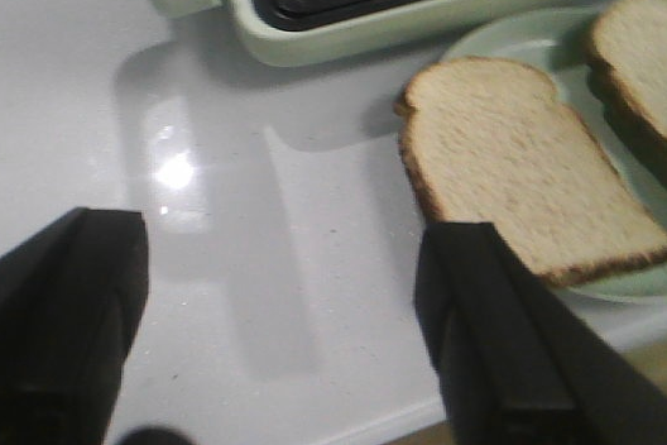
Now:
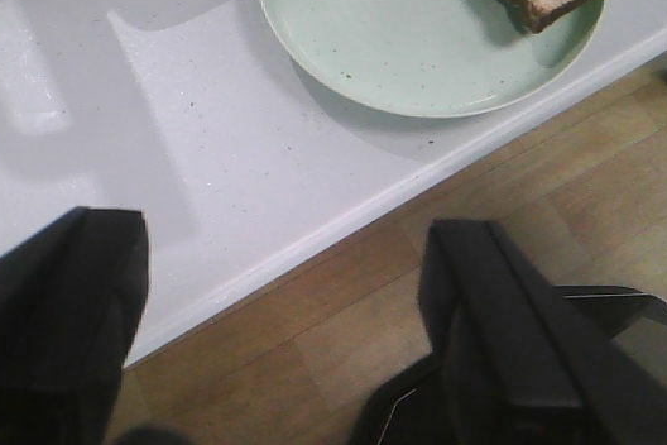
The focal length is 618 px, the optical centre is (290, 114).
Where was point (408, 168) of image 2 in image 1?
hidden
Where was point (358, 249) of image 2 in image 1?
hidden
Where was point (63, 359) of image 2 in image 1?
on the gripper
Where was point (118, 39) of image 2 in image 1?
[271, 154]
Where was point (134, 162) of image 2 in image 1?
[268, 279]
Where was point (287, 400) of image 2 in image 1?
out of view
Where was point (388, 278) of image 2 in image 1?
out of view
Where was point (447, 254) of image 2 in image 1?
on the gripper
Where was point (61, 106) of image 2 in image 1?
[207, 208]
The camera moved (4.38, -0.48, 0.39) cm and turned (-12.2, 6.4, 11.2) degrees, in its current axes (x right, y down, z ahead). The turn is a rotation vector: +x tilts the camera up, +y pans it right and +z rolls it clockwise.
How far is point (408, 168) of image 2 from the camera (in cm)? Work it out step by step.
In image 1: hidden, so can't triangulate
Depth ≈ 31.1 cm
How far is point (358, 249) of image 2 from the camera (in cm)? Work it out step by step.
In image 1: hidden, so can't triangulate
Depth ≈ 105.0 cm
